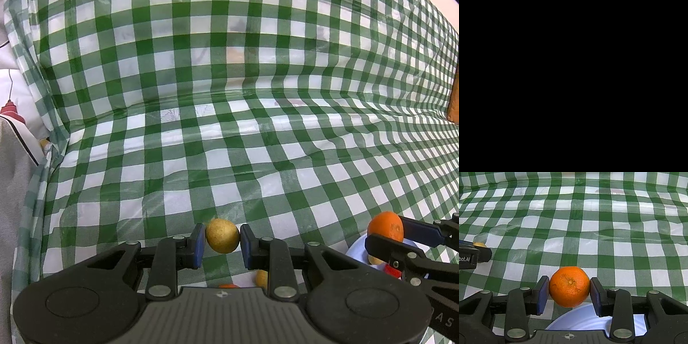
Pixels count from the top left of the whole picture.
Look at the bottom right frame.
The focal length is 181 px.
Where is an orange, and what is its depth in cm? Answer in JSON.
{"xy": [569, 287], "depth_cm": 13.1}
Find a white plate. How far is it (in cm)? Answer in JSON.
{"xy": [586, 320], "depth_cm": 21.7}
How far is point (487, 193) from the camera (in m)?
0.454
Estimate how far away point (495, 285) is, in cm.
27.3
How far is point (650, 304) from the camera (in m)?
0.079
